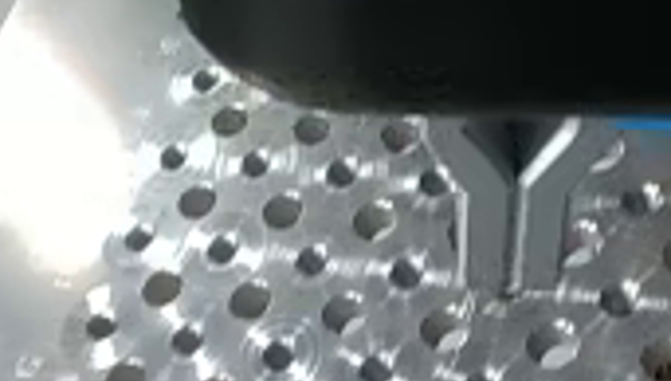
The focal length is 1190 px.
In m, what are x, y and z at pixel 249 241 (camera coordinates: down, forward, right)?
(0.010, 0.239, -0.017)

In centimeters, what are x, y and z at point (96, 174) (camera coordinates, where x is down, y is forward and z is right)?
(-0.3, 26.1, -5.1)

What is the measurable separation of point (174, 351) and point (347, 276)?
3.7 centimetres

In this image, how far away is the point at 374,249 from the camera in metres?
0.227

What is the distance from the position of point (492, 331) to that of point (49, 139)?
11.7 cm

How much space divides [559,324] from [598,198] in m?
0.025

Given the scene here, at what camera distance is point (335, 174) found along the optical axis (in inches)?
9.47

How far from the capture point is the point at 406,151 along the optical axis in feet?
0.775

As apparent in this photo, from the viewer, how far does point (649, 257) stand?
0.204m

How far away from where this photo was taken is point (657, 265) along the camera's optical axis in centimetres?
20.3

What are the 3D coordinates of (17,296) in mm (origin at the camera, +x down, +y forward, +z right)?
(22, 252, -65)

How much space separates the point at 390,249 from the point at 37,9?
12.1 centimetres

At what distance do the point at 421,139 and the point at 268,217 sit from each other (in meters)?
0.034

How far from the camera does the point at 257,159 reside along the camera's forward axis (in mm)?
249

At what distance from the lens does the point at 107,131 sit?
0.876ft

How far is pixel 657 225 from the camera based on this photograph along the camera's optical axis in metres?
0.207

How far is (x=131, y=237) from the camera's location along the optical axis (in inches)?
9.82

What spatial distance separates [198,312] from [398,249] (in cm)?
4.2
